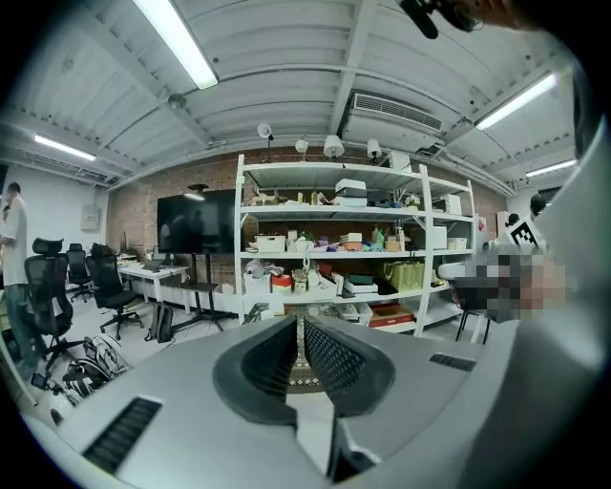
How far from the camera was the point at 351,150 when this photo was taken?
6.164ft

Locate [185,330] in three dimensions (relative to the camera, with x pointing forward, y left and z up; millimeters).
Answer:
(1377, 1469, -1099)

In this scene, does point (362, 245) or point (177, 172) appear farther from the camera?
point (177, 172)

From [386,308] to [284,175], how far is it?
2.006 m

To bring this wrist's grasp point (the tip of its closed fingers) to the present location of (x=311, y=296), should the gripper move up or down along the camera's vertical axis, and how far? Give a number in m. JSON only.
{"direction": "down", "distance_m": 0.408}

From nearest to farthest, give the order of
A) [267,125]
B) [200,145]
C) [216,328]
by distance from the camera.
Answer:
[267,125] < [216,328] < [200,145]

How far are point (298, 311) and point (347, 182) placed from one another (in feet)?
3.935

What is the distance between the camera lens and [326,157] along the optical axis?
1894 millimetres

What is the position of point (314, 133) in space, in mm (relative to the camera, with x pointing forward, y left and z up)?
(2014, -218, 1830)

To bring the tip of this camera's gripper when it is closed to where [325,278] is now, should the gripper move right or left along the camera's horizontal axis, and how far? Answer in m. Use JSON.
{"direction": "right", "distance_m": 0.203}

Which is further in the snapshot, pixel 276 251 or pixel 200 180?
pixel 200 180

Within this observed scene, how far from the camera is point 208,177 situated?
1.916 metres

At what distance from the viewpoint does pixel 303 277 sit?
1.429 meters

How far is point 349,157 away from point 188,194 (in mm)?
2211

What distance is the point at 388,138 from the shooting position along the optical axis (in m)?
1.553

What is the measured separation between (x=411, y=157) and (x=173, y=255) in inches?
161.15

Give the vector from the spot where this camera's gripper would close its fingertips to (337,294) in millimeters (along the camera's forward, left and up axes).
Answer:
(1166, -327, -410)

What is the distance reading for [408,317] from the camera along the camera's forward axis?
1.350m

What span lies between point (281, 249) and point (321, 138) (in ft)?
5.554

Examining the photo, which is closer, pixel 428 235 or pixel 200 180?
pixel 428 235

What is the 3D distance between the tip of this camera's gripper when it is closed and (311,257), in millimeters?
1160

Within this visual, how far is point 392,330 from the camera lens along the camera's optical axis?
4.201 feet

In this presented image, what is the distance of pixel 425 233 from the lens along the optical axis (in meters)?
1.375

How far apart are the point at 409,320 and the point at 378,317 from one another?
41.2cm

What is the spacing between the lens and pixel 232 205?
56.52 inches

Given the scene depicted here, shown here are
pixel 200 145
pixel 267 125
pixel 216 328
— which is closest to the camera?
pixel 267 125

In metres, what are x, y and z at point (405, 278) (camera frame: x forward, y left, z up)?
(1.279, -1.071, -0.348)
